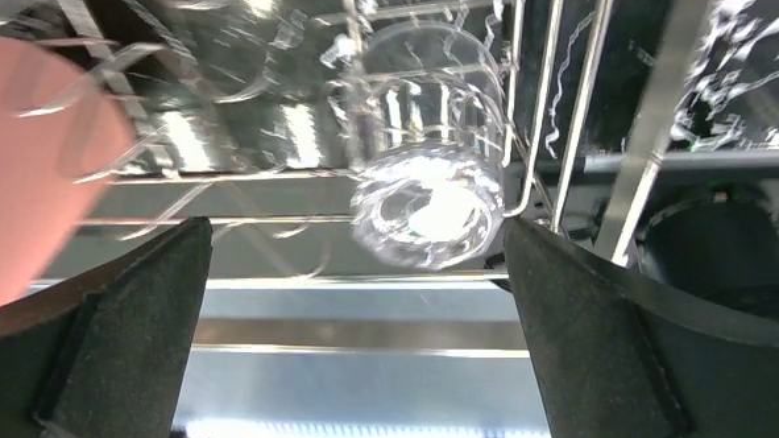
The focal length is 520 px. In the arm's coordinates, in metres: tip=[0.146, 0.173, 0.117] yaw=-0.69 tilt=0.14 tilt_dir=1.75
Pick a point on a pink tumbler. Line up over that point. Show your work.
Pink tumbler: at (1, 170)
Where the gripper would land: (363, 176)
Offset right in the image ≈ -0.137 m
Offset up in the image ≈ -0.017 m
Image right, in the arm's axes = (cos(yaw), sin(yaw)) = (cos(-0.69), sin(-0.69)) = (0.771, -0.637)
Image up, in the arm's axes = (-sin(yaw), cos(yaw)) = (0.637, 0.771)
Move = offset right · image right + offset up · image up = -0.137 · (0.771, -0.637) + (-0.017) · (0.637, 0.771) = (-0.116, 0.074) m
Goal = tip + move = (0.146, 0.173) + (-0.116, 0.074) = (0.030, 0.247) m
Length of the move = √((-0.116)² + 0.074²) = 0.138 m
Lined up before the move (within 0.02 m)? 0.138 ≥ 0.02, so no
